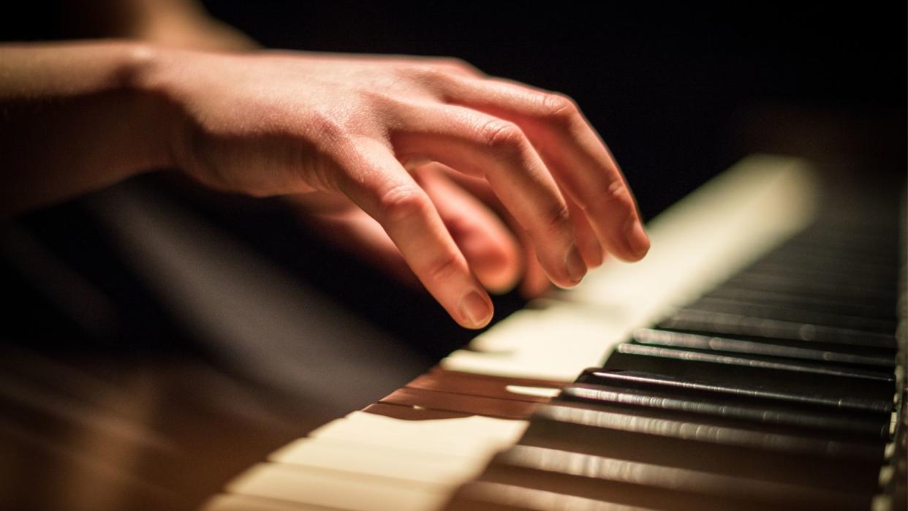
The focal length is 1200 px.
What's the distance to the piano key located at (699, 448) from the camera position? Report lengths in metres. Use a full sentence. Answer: From the viewpoint of this photo, the piano key located at (699, 448) is 0.309 metres away.
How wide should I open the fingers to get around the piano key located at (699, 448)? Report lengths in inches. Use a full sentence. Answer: The true width of the piano key located at (699, 448) is 0.4 inches.
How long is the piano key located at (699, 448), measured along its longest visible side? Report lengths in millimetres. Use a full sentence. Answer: A ruler laid along the piano key located at (699, 448) would read about 90 millimetres.
